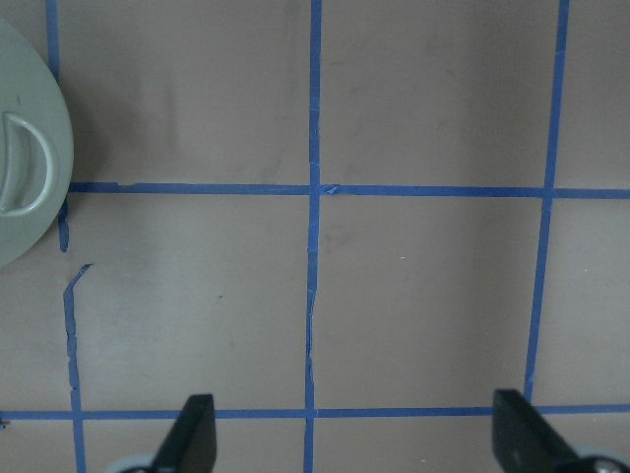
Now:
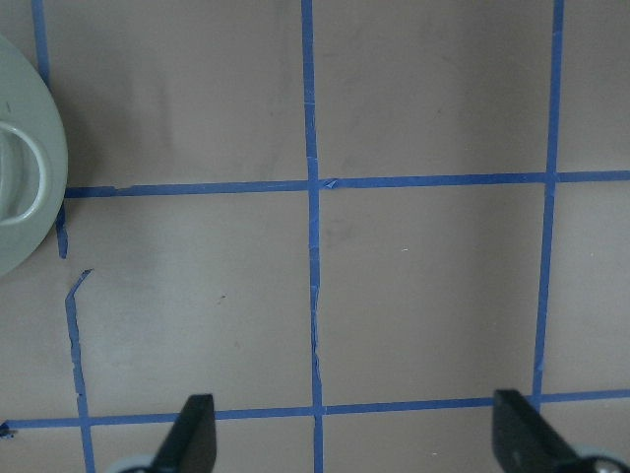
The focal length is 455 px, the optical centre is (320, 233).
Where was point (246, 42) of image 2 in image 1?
[255, 47]
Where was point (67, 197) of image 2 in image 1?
[71, 191]
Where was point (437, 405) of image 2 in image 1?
[428, 413]
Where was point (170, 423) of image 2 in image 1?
[166, 420]
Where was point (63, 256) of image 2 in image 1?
[64, 250]
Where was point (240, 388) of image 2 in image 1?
[233, 388]
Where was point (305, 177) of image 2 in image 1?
[307, 182]
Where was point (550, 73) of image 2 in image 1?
[552, 90]
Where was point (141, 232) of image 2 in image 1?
[142, 229]
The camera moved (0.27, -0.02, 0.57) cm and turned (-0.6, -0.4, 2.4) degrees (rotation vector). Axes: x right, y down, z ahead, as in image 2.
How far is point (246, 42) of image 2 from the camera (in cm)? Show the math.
Match in image 1: (255, 47)
Lens distortion: small
Without the rotation = (255, 47) rotated by (0.6, 0.4, -2.4) degrees = (250, 44)
Parallax in x = 250 - 246 = 4 px, too small to triangulate
Depth by eye ≈ 41.7 cm
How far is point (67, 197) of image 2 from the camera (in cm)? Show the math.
Match in image 1: (71, 191)
Lens distortion: small
Without the rotation = (71, 191) rotated by (0.6, 0.4, -2.4) degrees = (73, 197)
Parallax in x = 73 - 67 = 6 px, too small to triangulate
Depth by eye ≈ 43.3 cm
